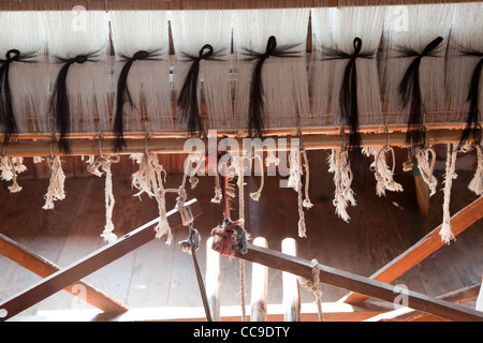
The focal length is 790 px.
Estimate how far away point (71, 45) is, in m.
1.513
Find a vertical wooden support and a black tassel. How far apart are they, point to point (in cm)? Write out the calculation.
Vertical wooden support: pixel (291, 286), depth: about 190.3 cm
Black tassel: pixel (350, 87), depth: about 150.7 cm
Gap across the image: about 44.7 cm
Depth gap = 190.3 - 150.7 = 39.6 cm
Distance = sqrt(gap across the image^2 + depth gap^2) = sqrt(44.7^2 + 39.6^2) = 59.7 cm
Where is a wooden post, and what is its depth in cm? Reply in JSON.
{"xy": [213, 280], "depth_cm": 200.4}
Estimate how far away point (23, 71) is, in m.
1.503
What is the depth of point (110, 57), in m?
1.539
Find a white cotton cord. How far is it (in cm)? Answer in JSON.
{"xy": [447, 199], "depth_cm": 162.0}
